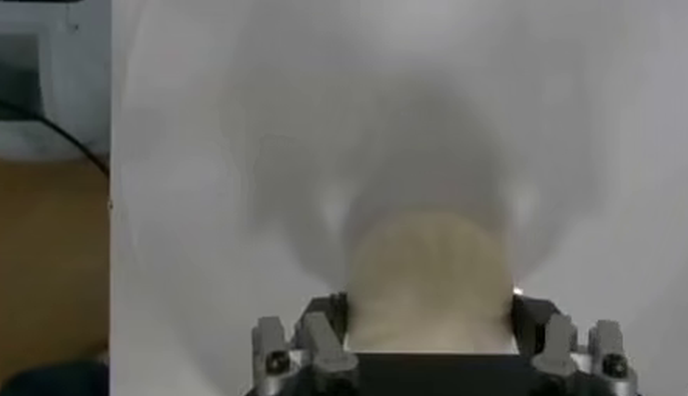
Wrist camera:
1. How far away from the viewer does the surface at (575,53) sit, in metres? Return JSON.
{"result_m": 0.226}
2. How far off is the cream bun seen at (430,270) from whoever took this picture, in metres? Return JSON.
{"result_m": 0.225}
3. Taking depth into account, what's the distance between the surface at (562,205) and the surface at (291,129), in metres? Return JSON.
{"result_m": 0.132}
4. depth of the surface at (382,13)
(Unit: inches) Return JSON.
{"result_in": 9.0}
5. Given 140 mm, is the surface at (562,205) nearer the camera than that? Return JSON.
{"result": false}
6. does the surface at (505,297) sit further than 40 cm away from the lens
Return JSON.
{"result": false}
